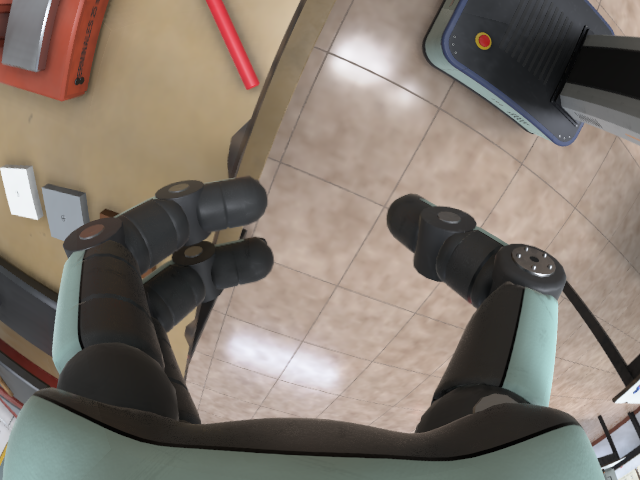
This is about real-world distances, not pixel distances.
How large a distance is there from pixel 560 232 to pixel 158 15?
5.272ft

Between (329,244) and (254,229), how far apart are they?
308 millimetres

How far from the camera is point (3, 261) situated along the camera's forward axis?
337 mm

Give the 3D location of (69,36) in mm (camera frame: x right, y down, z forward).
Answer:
(-214, -174, 161)

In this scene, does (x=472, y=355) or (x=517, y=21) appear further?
(x=517, y=21)

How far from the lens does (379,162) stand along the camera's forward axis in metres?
1.059

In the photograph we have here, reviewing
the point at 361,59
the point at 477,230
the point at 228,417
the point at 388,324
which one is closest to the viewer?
the point at 477,230

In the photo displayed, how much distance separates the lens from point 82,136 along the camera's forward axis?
24.8cm

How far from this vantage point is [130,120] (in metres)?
0.242

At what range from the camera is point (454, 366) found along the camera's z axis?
0.209 feet

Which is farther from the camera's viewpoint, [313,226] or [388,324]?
[388,324]

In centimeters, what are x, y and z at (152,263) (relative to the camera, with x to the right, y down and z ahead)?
(-6.0, 0.8, 9.9)

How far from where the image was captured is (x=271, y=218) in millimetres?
1194

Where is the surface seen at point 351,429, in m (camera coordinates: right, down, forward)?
(0.004, 0.025, 0.035)

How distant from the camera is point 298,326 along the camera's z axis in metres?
1.497

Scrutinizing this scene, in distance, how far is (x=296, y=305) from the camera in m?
1.423

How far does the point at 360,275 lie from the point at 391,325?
1.184 feet

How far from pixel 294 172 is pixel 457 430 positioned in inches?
43.20

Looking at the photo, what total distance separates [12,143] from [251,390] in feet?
6.442

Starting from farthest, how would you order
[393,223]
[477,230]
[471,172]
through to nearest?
[471,172] → [393,223] → [477,230]

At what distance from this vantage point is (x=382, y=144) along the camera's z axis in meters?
1.025

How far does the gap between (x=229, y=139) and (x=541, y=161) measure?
4.092 feet

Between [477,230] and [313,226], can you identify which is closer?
[477,230]
